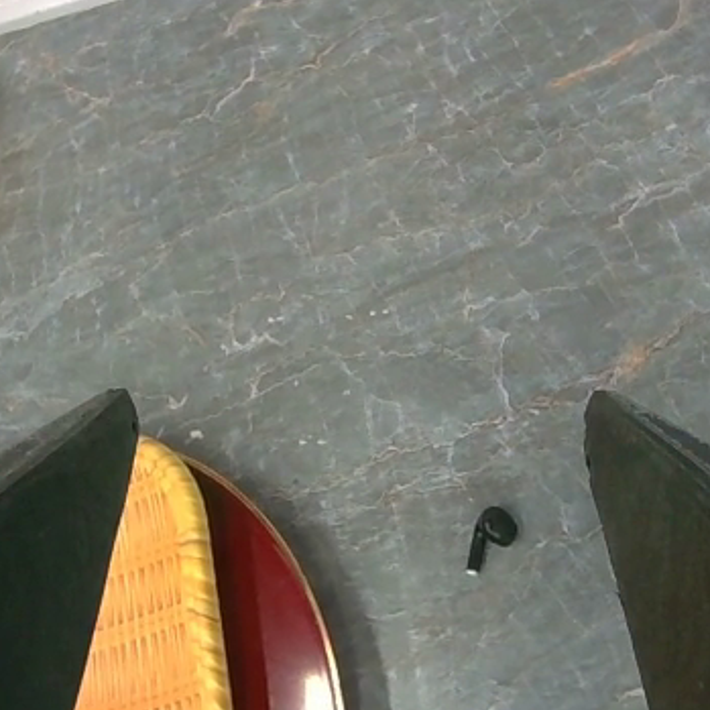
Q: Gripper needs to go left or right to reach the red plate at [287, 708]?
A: left
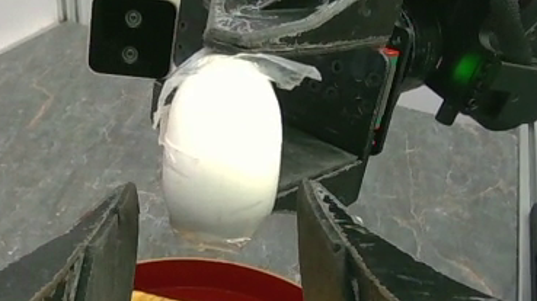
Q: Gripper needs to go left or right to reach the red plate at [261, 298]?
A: right
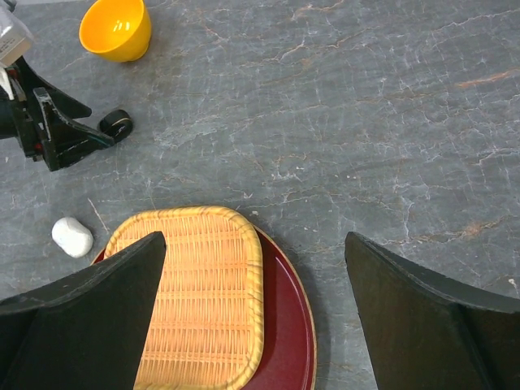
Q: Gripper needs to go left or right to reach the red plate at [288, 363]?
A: right
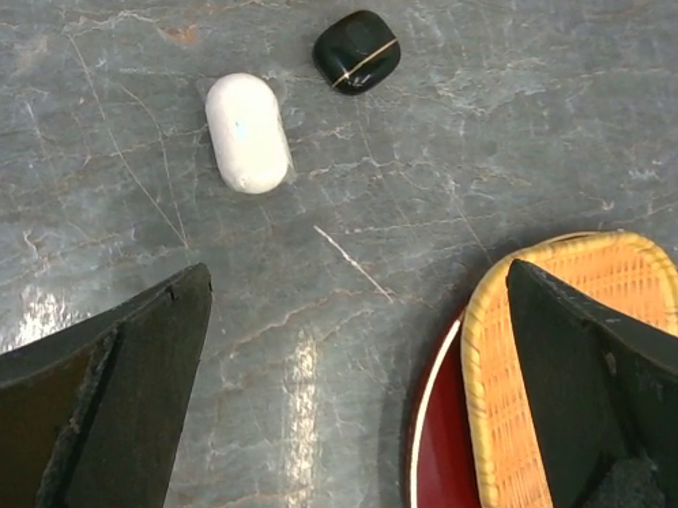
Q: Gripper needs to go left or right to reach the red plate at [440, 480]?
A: right
